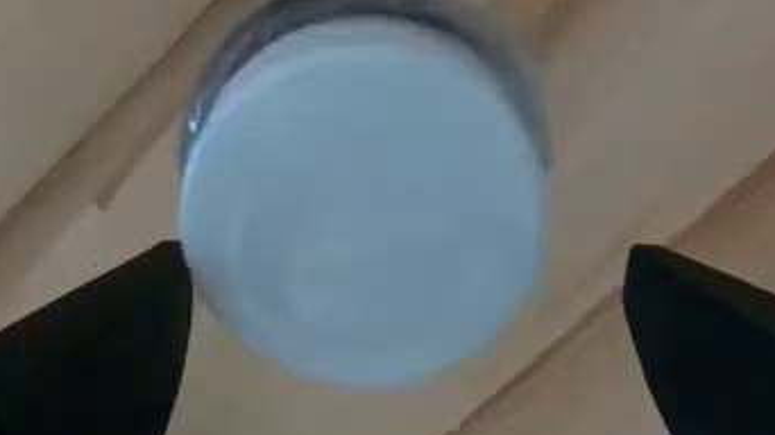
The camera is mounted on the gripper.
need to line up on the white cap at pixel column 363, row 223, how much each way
Left 9 mm; up 15 mm.
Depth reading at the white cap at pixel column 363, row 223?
95 mm.
